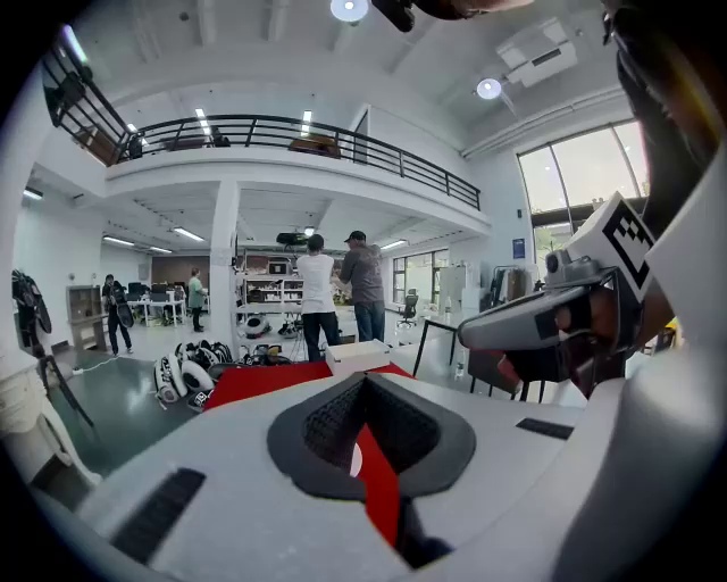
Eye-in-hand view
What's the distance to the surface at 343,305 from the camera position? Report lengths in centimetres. 253.2 centimetres.
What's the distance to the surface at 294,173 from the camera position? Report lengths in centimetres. 193.2 centimetres.
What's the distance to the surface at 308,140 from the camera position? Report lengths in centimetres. 210.6 centimetres.
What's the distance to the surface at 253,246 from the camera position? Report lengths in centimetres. 201.8 centimetres.
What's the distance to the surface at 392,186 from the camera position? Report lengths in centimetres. 250.0 centimetres.
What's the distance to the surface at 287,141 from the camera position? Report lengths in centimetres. 221.8 centimetres.
